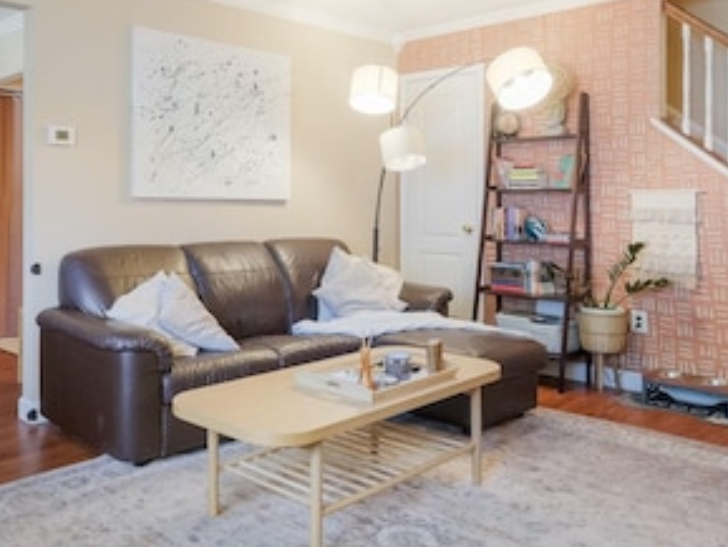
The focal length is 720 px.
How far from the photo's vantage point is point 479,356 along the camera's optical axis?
3.55 m

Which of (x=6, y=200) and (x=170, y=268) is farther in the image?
(x=6, y=200)

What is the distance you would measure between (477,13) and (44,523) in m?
4.19

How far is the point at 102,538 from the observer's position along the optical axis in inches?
92.6

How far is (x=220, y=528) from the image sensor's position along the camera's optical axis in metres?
2.48

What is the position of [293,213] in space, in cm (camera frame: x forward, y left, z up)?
(499, 51, 43)

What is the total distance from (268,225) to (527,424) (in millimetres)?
2062

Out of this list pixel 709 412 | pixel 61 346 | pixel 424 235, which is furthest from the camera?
pixel 424 235

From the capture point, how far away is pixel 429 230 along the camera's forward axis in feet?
18.0

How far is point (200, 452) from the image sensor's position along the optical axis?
3.21 metres

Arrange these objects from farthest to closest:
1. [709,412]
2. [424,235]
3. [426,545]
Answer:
[424,235] > [709,412] > [426,545]

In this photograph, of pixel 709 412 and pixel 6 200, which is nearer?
pixel 709 412

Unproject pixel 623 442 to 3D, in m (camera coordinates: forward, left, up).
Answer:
(3.64, -1.18, -0.78)

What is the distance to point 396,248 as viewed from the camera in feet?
18.9

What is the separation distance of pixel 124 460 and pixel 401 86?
367cm

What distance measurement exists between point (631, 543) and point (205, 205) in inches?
114

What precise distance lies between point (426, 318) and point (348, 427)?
6.07 feet

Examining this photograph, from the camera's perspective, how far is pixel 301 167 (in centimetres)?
501

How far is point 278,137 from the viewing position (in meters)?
4.76

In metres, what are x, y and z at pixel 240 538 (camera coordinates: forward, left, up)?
(2.42, 0.42, -0.87)

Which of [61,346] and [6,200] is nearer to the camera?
[61,346]

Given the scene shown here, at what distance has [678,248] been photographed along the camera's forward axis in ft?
14.9

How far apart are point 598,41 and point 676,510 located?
300 cm
